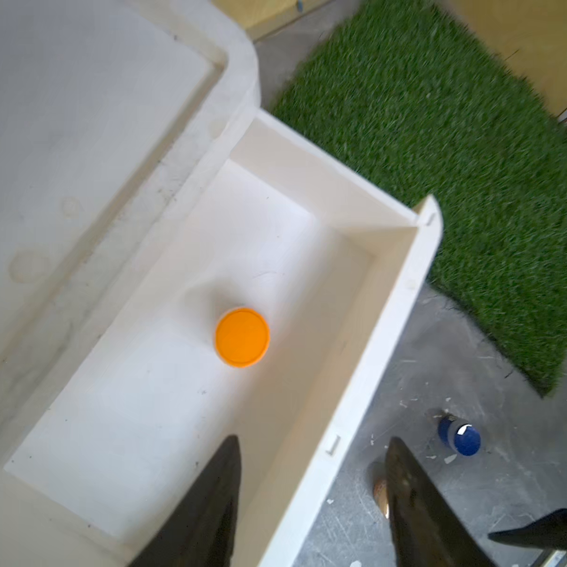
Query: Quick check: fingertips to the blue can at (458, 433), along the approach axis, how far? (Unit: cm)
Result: 17.4
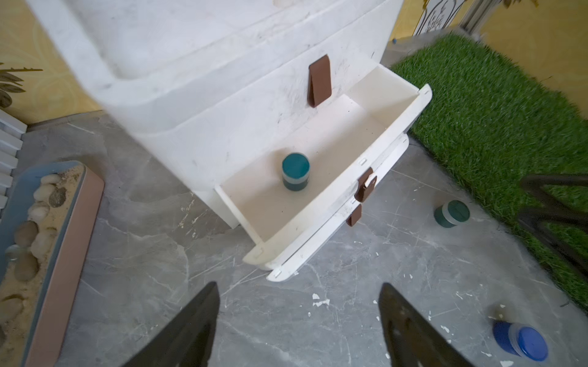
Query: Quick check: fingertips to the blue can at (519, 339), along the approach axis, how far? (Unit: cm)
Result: 7.2
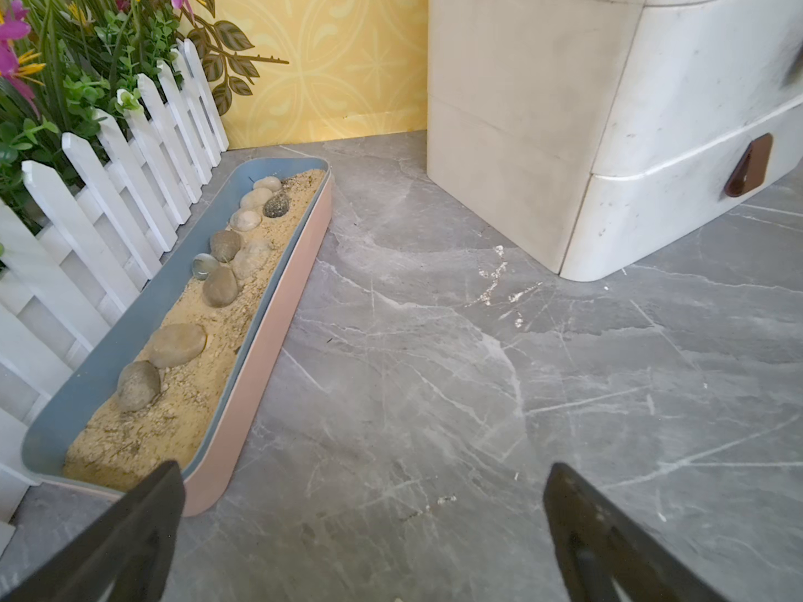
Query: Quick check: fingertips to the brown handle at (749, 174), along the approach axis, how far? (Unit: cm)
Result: 18.9
